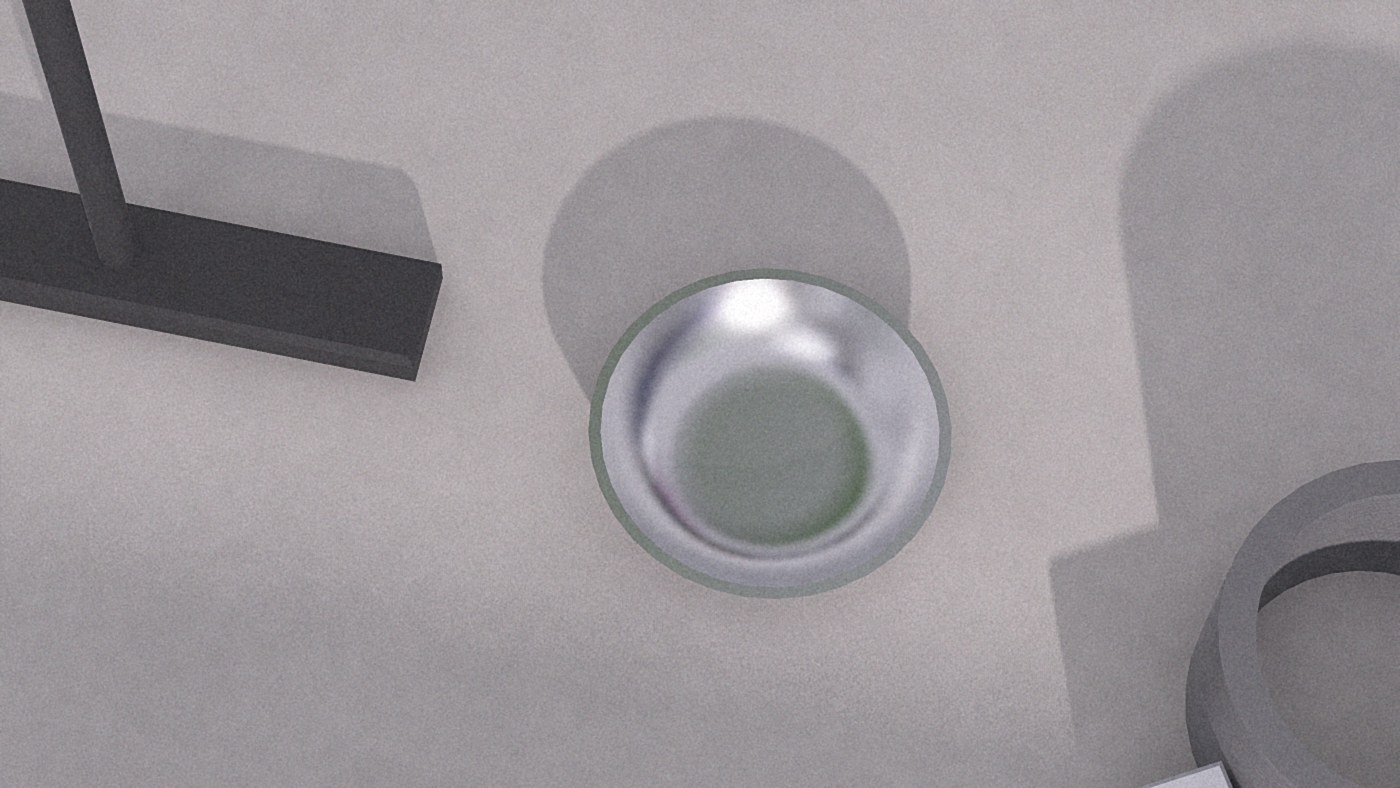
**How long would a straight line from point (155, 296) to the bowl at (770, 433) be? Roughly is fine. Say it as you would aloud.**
one hundred fifty-eight millimetres

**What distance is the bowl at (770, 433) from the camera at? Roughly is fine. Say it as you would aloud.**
eight hundred twenty-two millimetres

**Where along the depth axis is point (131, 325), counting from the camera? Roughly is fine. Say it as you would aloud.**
eight hundred thirty-two millimetres

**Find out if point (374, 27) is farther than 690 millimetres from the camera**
yep

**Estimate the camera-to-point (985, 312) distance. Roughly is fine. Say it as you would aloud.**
eight hundred forty-two millimetres

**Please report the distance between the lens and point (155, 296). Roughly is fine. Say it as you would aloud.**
eight hundred twenty-five millimetres

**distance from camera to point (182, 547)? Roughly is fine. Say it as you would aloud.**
eight hundred nine millimetres

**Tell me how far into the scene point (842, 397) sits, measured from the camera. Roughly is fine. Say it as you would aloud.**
eight hundred twenty-six millimetres

